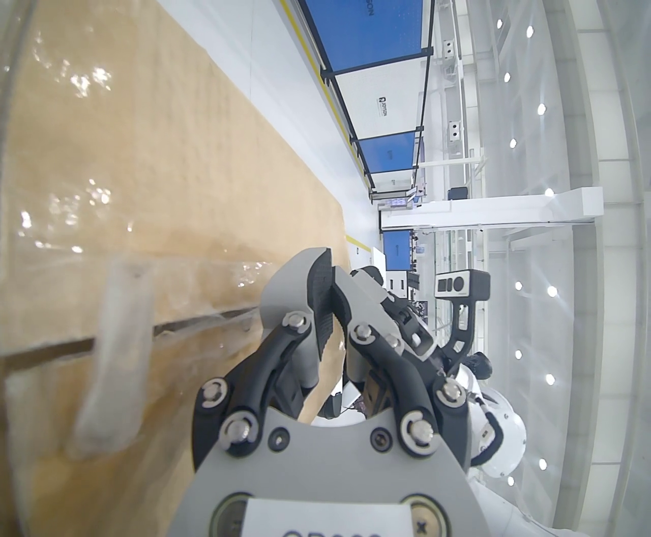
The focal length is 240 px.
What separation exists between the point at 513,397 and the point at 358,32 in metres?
10.74

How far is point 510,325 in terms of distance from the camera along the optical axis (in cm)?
832.9

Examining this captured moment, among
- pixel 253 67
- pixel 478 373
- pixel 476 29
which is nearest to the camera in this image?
pixel 253 67

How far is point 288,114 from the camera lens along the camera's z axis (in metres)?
1.84

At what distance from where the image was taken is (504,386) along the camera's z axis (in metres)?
8.26

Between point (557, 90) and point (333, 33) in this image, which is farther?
point (557, 90)

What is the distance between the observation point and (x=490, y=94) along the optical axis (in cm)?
730.5

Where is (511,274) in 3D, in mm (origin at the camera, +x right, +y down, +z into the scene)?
(6311, 237, 8400)

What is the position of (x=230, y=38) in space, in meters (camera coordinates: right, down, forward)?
(-0.529, -1.184, 1.180)

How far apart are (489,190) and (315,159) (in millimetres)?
7471

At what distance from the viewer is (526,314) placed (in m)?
8.02

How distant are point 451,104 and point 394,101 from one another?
20.323ft

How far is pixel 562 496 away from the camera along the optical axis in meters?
5.69

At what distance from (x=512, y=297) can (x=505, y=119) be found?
5.87 metres

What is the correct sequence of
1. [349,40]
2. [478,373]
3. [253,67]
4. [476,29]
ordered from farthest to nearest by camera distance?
[476,29] → [349,40] → [478,373] → [253,67]

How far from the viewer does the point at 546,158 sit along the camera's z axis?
673.9 cm

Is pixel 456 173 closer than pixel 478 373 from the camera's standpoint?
No

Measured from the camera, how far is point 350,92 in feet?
9.11

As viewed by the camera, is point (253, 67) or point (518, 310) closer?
point (253, 67)

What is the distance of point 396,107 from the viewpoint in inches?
118.55

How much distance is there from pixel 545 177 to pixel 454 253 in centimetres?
356.8

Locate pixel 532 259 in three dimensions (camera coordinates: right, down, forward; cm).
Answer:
(660.7, -29.9, 780.0)

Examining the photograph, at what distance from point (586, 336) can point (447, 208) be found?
5.16 m
